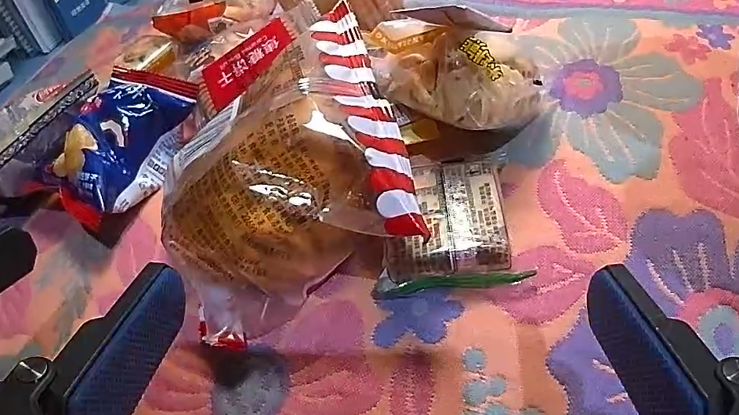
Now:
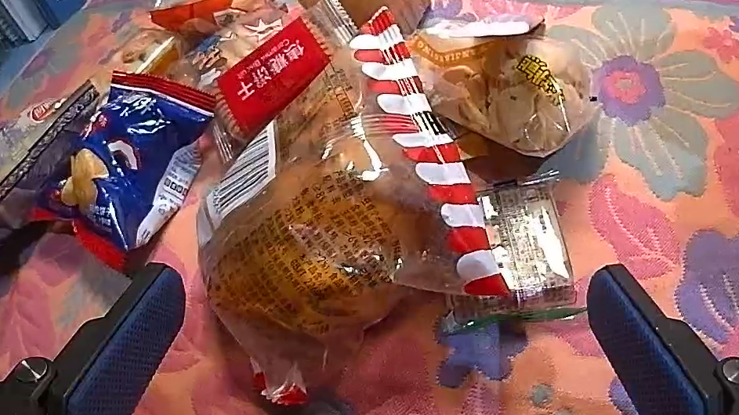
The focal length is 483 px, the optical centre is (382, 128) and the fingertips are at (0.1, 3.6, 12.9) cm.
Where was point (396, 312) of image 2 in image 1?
[338, 273]
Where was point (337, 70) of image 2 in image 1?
[295, 47]
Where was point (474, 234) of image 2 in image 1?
[397, 178]
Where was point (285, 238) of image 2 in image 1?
[229, 176]
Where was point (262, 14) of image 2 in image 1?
[252, 23]
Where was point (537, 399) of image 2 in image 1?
[471, 364]
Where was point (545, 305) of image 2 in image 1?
[479, 269]
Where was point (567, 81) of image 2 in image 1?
[514, 67]
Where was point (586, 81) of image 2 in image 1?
[537, 73]
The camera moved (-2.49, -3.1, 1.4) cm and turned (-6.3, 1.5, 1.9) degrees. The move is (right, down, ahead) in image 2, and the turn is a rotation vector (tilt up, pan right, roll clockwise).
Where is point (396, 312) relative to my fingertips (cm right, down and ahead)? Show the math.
In image 1: (338, 273)
Lens distortion: small
Corrected for the turn = (338, 273) rotated by (6.3, -1.5, -1.9) degrees = (330, 219)
Parallax in y = 219 - 312 = -93 px
Pixels from centre = 219 - 128 = 91 px
Depth = (focal length · move down - pixels from centre · move ahead) / parallax = (483 · (-3.1) - 91 · 1.4) / (-93) = (-1497.3 - 127.4) / (-93) = -1624.7 / (-93) = 17.5 cm
Right of the camera ≈ 0.5 cm
Down from the camera ≈ 7.0 cm
Offset = (right, down, depth) - fingertips = (0.5, 7.0, 17.5) - (0.1, 3.6, 12.9) = (0.4, 3.4, 4.6) cm
Between the fingers? no
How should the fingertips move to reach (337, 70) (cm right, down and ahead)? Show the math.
In image 1: (295, 47)
Lens distortion: small
Corrected for the turn = (295, 47) rotated by (6.3, -1.5, -1.9) degrees = (276, -6)
Parallax in y = -6 - 70 = -76 px
Pixels from centre = -6 - 128 = -134 px
Depth = (focal length · move down - pixels from centre · move ahead) / parallax = (483 · (-3.1) - (-134) · 1.4) / (-76) = (-1497.3 - (-187.6)) / (-76) = -1309.7 / (-76) = 17.2 cm
Right of the camera = (x - centre x) · depth / focal length = (337 - 382) · 17.2 / 483 = -1.6 cm
Down from the camera = (y - centre y) · depth / focal length = (70 - 128) · 17.2 / 483 = -2.1 cm
Offset = (right, down, depth) - fingertips = (-1.6, -2.1, 17.2) - (0.1, 3.6, 12.9) = (-1.7, -5.7, 4.3) cm
Between the fingers? no
